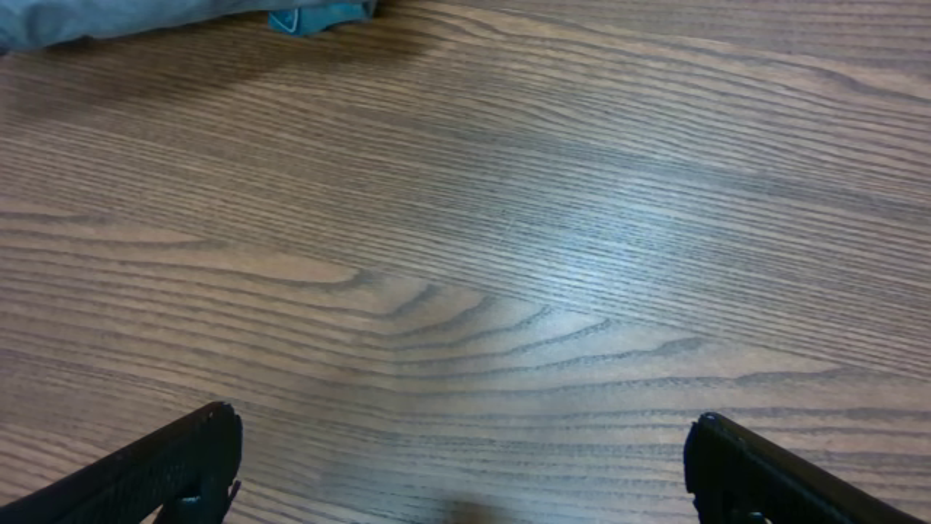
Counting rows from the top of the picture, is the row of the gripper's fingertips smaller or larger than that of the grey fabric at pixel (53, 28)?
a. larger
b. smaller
a

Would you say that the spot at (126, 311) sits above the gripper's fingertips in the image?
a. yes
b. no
a

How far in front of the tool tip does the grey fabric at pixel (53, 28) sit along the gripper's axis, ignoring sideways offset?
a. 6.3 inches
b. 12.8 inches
a

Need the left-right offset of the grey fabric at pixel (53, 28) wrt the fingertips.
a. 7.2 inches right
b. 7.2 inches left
b

